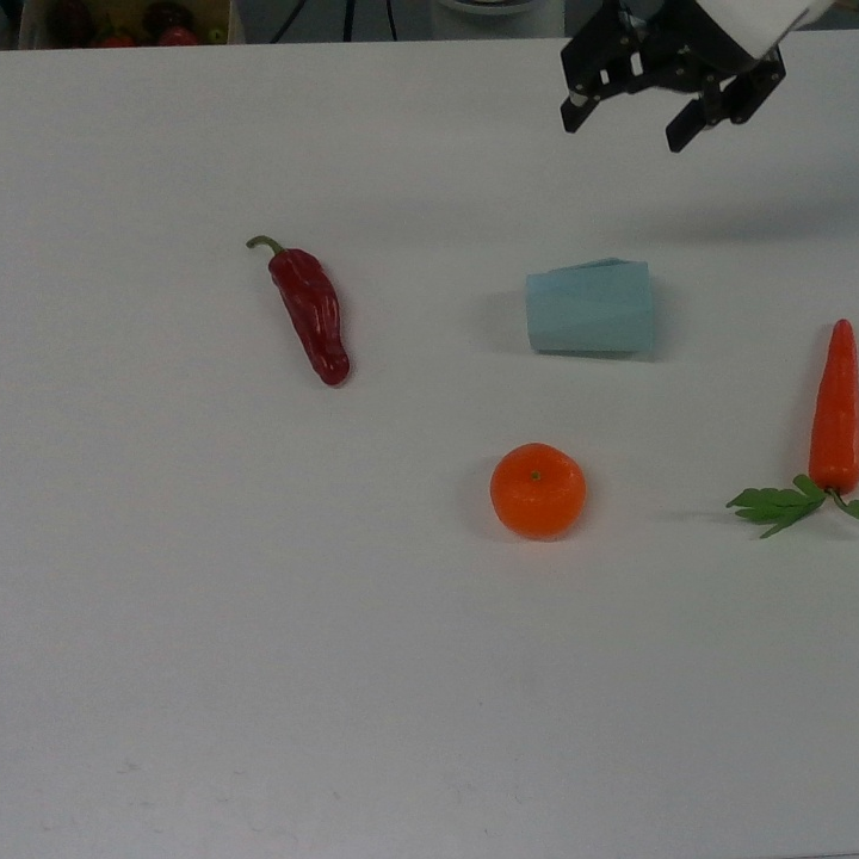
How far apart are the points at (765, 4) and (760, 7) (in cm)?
0.4
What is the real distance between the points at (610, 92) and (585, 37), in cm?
4.2
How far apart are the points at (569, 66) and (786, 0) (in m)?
0.165
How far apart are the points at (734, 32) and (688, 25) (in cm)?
7.6
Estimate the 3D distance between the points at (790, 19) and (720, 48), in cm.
7.8
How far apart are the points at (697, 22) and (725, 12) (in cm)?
7.3
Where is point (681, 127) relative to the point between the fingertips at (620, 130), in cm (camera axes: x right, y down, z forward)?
4.5, -0.5, 0.9
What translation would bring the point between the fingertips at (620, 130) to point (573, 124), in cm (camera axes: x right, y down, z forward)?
-3.5, 0.6, -3.5
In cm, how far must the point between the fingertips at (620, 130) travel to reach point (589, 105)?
5.7
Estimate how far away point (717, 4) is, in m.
0.579
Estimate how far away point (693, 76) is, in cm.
71.5
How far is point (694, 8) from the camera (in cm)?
64.7
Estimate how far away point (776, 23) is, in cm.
58.1
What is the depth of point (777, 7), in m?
0.581
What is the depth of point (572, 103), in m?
0.728
